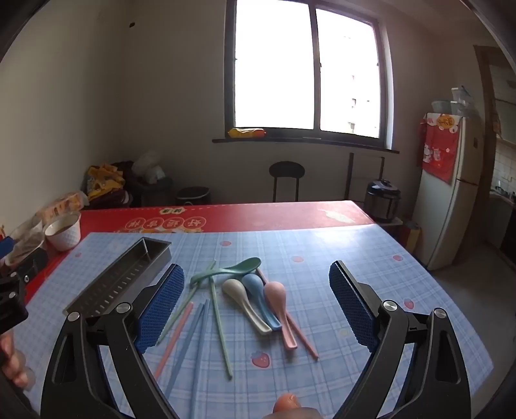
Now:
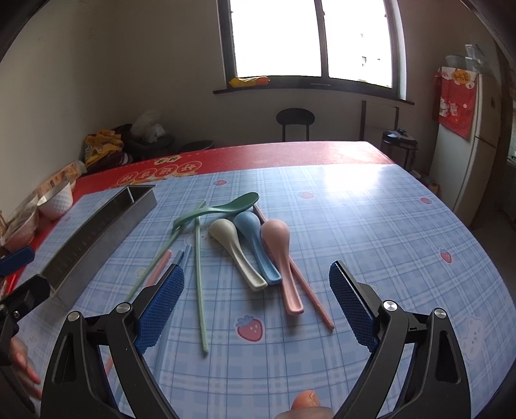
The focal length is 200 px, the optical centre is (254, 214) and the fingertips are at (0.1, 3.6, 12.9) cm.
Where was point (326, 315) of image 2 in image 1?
[313, 350]
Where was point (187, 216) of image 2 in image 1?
[203, 275]
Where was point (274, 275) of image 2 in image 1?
[276, 324]
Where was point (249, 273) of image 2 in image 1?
[257, 322]
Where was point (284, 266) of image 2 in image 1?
[282, 316]
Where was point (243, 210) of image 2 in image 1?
[249, 272]
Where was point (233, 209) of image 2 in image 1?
[240, 271]
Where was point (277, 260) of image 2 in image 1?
[277, 312]
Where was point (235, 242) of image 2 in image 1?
[245, 298]
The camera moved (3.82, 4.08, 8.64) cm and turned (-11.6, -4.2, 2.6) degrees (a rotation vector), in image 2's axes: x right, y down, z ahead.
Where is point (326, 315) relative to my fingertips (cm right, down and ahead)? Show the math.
Same point in image 1: (313, 350)
Lens distortion: too large to triangulate
Depth by eye ≈ 16.6 cm
Right of the camera ≈ 6.9 cm
Down from the camera ≈ 9.8 cm
From the fingertips = (right, down, depth) − fingertips = (6.9, 9.8, 16.6) − (0.1, 3.6, 12.9) = (6.8, 6.2, 3.7) cm
Between the fingers? no
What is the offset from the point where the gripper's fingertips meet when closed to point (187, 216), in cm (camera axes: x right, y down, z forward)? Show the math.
Same point in image 1: (203, 275)
Lens distortion: small
Corrected for the turn = (203, 275) rotated by (11.6, 4.2, -2.6) degrees = (222, 234)
Shift in x = 222 − 187 = 35 px
Pixels from centre = 222 − 254 = -32 px
Depth = (focal length × move right − pixels from centre × move ahead) / shift = (200 × 3.82 − (-32) × 8.64) / 35 = (764 − (-276.48)) / 35 = 1040.48 / 35 = 29.7 cm
Right of the camera ≈ -10.4 cm
Down from the camera ≈ 0.4 cm
From the fingertips = (right, down, depth) − fingertips = (-10.4, 0.4, 29.7) − (0.1, 3.6, 12.9) = (-10.5, -3.2, 16.8) cm
Between the fingers? no
